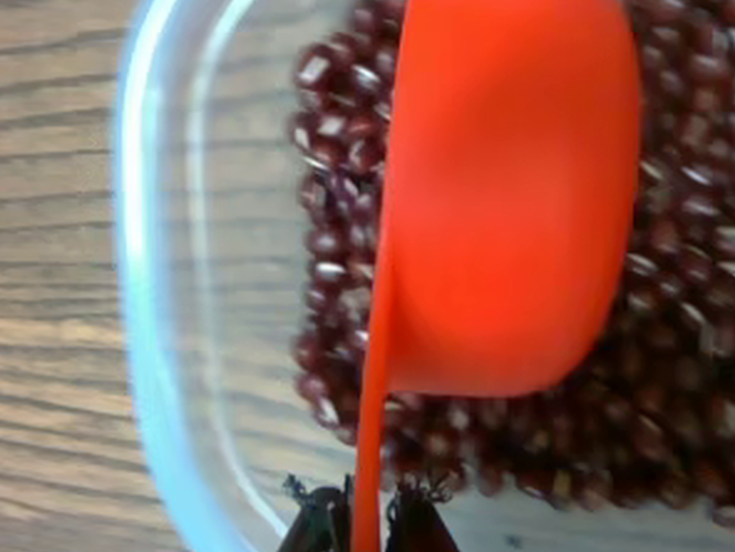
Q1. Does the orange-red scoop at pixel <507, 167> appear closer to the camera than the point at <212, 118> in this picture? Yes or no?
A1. Yes.

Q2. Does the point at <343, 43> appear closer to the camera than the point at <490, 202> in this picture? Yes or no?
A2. No.

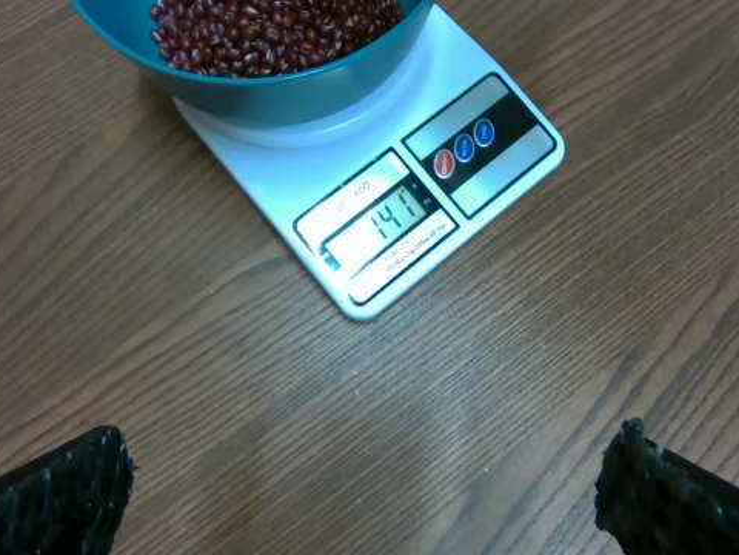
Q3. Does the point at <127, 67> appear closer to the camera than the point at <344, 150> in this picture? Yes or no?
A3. No.

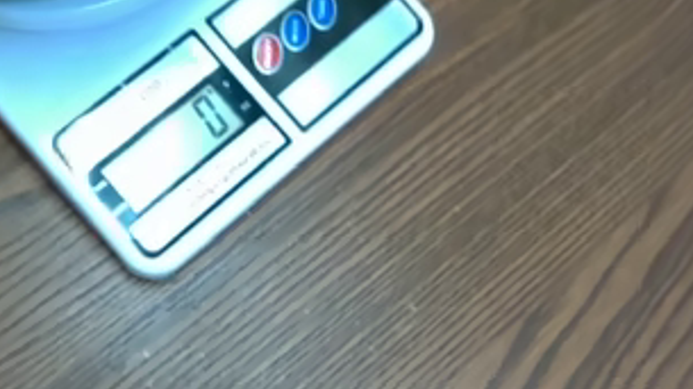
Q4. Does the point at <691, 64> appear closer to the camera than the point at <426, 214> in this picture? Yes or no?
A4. No.

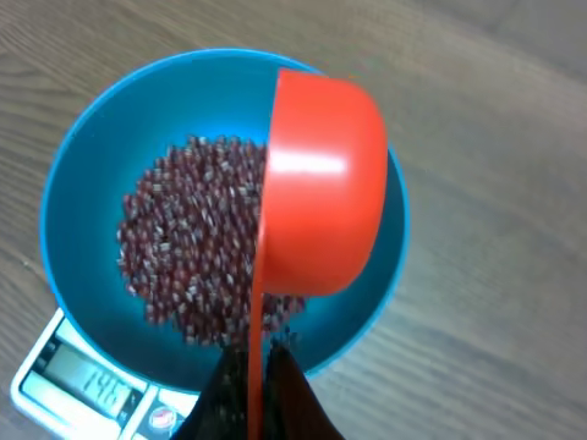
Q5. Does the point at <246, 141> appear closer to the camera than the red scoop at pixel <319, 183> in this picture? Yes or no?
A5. No.

